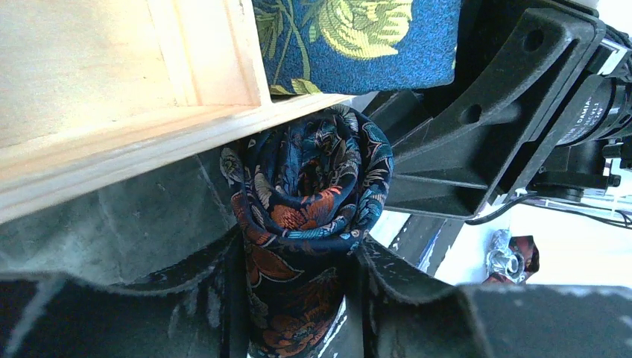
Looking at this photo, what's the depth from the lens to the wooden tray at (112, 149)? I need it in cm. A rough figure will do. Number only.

7

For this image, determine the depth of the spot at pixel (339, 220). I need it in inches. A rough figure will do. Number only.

4

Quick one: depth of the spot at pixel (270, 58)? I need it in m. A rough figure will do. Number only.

0.09

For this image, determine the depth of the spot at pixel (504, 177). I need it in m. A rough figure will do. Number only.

0.17

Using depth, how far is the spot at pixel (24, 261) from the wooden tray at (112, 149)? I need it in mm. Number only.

62

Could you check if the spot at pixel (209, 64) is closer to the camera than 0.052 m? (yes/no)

no

